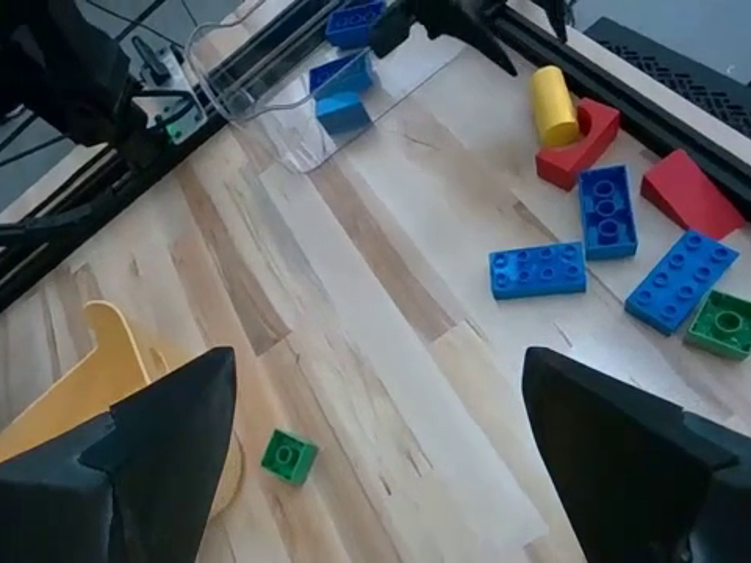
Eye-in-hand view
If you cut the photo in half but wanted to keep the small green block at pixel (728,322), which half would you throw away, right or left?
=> left
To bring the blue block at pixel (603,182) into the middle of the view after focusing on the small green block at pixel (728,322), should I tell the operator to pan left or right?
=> left
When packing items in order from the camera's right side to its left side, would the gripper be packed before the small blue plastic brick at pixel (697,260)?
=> no
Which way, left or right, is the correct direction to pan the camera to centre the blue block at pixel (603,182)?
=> right
